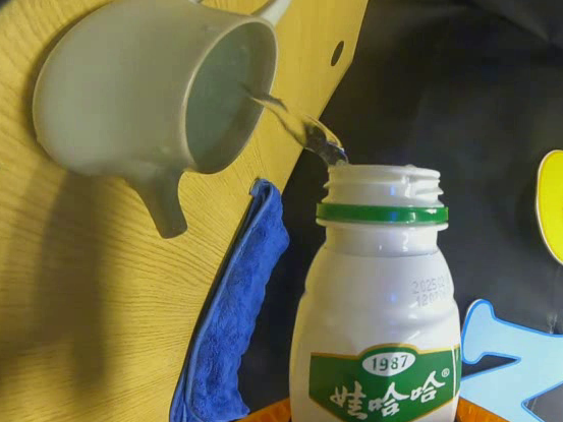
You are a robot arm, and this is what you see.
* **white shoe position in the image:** Can't see any white shoe.
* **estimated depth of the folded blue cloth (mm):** 368
